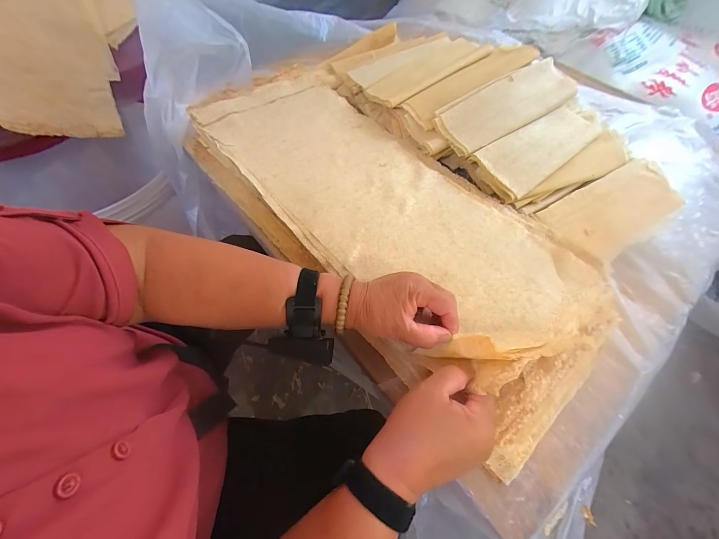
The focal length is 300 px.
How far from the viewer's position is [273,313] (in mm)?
316

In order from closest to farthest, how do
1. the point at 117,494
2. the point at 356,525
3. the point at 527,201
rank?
the point at 117,494 < the point at 356,525 < the point at 527,201

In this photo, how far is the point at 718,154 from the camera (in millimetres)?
633

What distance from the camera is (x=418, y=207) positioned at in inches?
18.99

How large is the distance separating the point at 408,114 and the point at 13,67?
30.77 inches

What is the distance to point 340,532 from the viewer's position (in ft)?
0.775

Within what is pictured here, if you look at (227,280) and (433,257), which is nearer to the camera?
(227,280)

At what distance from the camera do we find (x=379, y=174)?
1.704 ft

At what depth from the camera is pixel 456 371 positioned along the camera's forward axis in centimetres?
28.2

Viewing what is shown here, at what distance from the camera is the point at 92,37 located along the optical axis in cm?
64.8

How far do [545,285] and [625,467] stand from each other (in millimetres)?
780

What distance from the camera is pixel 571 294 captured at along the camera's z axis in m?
0.402

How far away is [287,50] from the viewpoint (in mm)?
801

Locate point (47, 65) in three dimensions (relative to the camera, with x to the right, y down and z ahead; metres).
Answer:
(-0.642, -0.420, 0.621)

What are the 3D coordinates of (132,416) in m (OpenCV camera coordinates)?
(-0.179, 0.117, 0.239)

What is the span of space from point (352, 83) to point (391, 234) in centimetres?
42.8

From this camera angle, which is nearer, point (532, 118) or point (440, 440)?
point (440, 440)

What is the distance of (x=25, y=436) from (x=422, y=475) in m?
0.263

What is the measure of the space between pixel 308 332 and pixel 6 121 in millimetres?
772

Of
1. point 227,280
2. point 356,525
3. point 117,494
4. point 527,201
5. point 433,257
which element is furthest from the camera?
point 527,201

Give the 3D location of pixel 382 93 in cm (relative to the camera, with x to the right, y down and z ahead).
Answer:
(4.7, -35.3, 60.4)

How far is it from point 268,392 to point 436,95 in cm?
82.9

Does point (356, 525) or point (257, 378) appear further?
point (257, 378)
